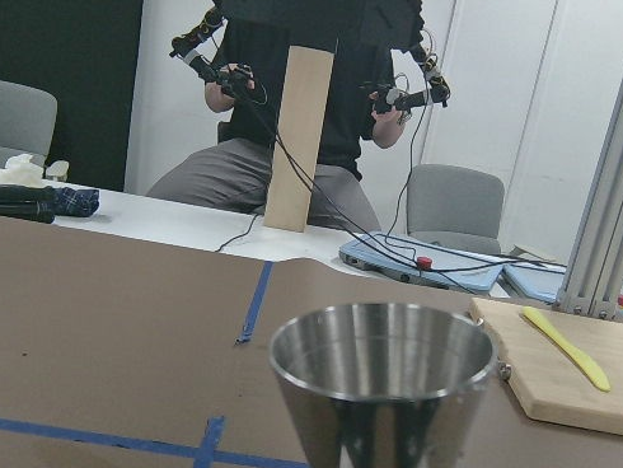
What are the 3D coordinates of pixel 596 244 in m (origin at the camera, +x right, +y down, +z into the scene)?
(0.339, 0.013, 0.689)

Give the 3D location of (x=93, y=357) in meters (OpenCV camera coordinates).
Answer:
(-0.158, 0.090, 0.434)

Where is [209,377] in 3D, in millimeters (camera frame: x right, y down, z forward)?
(-75, 105, 433)

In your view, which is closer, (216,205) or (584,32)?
(216,205)

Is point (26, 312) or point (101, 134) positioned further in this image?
point (101, 134)

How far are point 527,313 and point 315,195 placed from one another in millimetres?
996

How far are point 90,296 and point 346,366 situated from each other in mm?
438

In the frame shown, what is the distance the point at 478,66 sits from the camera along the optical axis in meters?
2.497

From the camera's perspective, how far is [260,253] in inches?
44.19

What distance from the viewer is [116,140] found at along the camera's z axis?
2.430 m

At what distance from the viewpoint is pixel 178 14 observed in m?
2.414

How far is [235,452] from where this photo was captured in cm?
35.1

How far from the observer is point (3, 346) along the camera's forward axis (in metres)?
0.428

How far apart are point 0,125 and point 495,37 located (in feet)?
6.531

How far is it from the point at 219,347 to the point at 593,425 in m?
0.298

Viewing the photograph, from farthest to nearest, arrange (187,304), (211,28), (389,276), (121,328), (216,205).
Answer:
(216,205) > (211,28) > (389,276) > (187,304) > (121,328)

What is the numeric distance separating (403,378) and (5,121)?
97.39 inches

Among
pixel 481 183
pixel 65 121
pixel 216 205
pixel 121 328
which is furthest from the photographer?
pixel 65 121

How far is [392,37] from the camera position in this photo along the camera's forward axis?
1.239 meters

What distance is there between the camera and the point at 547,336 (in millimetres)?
580

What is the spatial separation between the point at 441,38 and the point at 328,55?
138.7 cm

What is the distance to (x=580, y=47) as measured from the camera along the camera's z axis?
8.087ft

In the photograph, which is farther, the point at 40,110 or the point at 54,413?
the point at 40,110
